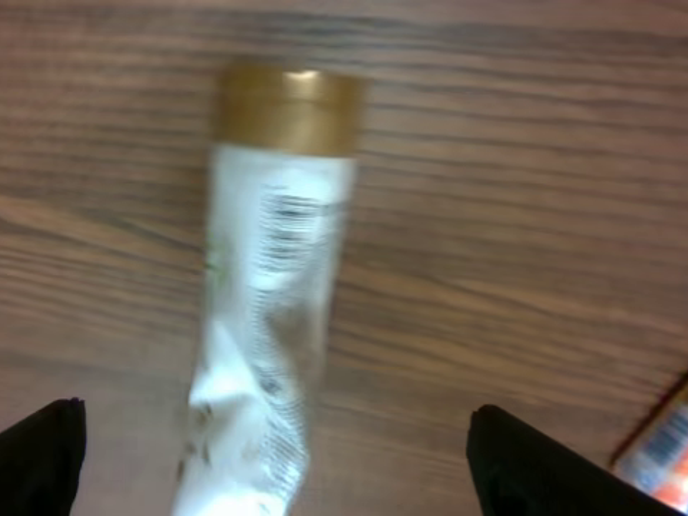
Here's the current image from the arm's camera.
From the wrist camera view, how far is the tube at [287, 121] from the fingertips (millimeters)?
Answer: 121 millimeters.
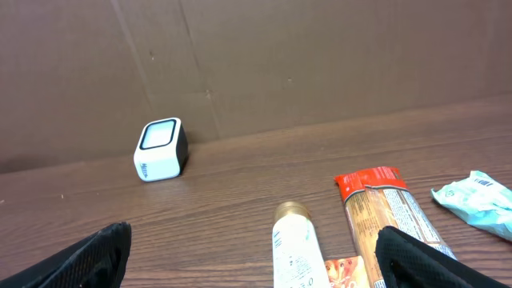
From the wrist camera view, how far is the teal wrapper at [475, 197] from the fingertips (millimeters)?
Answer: 311 millimeters.
